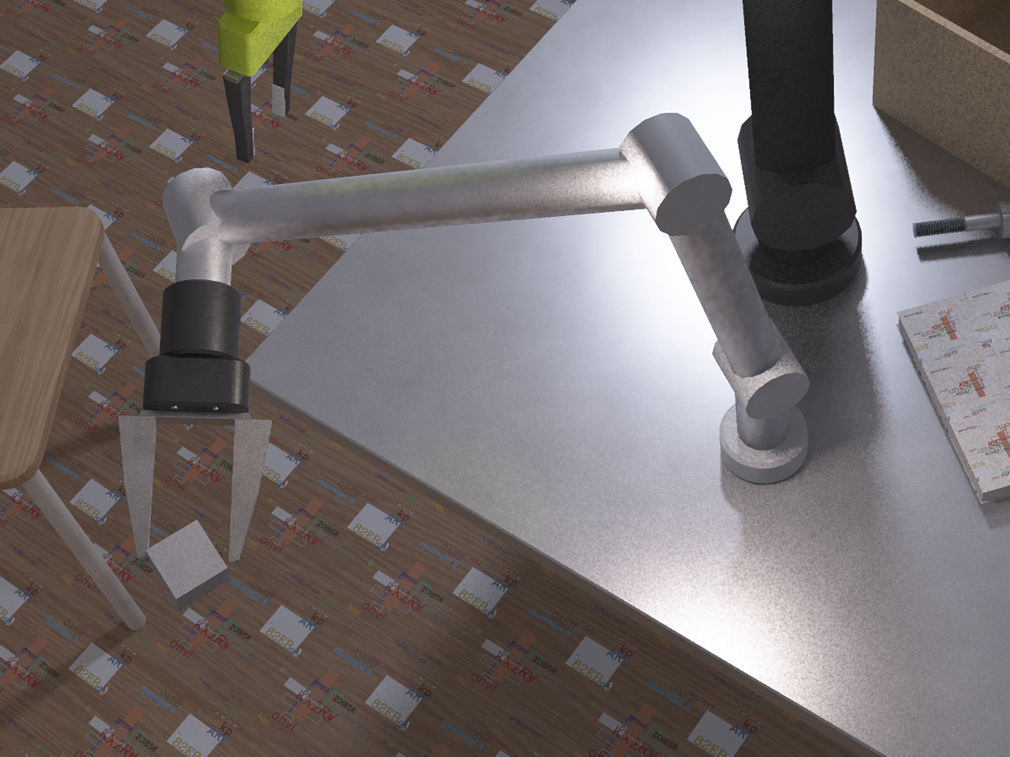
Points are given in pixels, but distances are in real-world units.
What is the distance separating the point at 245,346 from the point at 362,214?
4.589 ft

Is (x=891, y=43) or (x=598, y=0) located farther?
(x=598, y=0)

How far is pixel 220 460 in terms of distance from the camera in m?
2.644

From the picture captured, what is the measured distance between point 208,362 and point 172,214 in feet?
0.485

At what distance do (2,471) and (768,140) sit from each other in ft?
3.544

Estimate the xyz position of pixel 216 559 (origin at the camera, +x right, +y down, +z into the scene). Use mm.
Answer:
(-234, 148, 1394)

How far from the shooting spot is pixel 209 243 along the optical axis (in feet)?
4.872

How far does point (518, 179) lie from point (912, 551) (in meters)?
0.530

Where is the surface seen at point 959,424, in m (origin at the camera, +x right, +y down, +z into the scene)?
(0.422, 0.043, 1.594)

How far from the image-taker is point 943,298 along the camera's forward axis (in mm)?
1700

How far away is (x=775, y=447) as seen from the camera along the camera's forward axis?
159.3 centimetres

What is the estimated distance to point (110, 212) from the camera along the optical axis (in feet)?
9.736

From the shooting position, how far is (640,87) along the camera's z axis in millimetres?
1916

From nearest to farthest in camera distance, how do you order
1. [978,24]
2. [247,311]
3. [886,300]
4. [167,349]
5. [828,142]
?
1. [167,349]
2. [828,142]
3. [886,300]
4. [978,24]
5. [247,311]

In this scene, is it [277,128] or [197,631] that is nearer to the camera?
[197,631]

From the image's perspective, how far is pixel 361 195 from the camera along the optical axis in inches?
54.97

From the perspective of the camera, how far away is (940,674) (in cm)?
148.4

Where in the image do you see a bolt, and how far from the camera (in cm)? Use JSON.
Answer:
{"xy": [969, 223], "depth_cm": 171.5}
